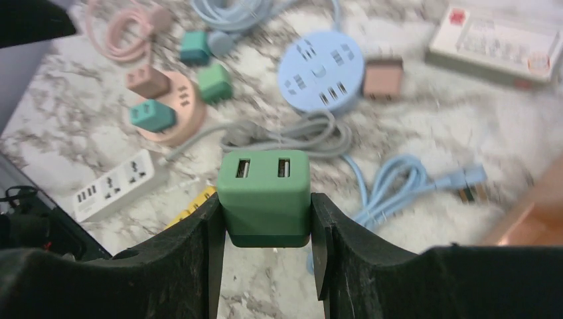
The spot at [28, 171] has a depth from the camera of 21.1 inches.
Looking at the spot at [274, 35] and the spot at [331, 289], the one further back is the spot at [274, 35].
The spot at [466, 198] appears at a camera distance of 11.5 inches.
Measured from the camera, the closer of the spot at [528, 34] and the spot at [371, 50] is the spot at [528, 34].
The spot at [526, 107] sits 11.8 inches from the camera.
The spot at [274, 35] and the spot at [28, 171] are 20.5 inches apart.
